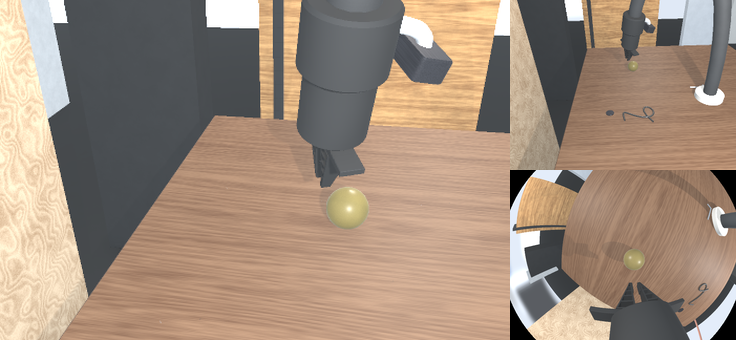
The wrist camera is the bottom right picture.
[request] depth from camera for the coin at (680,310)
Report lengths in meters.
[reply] I'd estimate 0.166 m.
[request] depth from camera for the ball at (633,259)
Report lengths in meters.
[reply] I'd estimate 0.129 m.
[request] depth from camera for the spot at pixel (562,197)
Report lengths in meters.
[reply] I'd estimate 0.763 m.
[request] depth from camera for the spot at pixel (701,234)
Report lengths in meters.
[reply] I'd estimate 0.111 m.
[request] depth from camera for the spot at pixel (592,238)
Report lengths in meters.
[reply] I'd estimate 0.188 m.
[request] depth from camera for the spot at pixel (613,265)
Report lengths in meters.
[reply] I'd estimate 0.190 m.
